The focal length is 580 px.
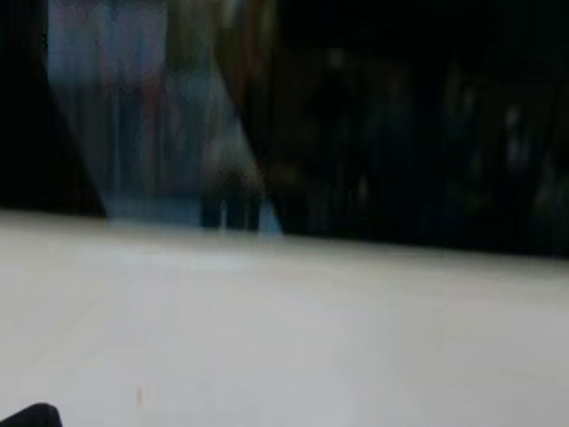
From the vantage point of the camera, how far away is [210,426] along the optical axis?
72.1 cm

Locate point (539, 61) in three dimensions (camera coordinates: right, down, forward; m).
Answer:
(0.273, -0.163, 0.598)

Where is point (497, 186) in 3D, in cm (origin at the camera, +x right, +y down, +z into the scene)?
(24.2, -3.0, 63.6)

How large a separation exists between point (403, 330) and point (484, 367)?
0.113m

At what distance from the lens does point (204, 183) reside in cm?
66.6

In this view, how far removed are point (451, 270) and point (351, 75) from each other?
9.67 inches

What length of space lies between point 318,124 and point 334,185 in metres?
0.070

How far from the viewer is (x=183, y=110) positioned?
647 mm

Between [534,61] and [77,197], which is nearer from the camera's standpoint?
[534,61]

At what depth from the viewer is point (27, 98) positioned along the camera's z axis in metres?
0.661

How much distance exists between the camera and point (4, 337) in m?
0.708

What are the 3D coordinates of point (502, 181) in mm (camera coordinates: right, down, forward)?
(247, -36, 635)

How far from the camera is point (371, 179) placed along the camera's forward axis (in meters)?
0.647

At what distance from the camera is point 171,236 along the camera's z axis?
0.680 meters

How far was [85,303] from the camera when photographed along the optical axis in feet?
2.261

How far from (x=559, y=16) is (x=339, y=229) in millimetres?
327

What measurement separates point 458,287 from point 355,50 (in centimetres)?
29.0

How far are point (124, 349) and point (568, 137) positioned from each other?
1.866 feet

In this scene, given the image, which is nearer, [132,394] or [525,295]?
[525,295]

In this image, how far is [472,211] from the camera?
2.120 ft
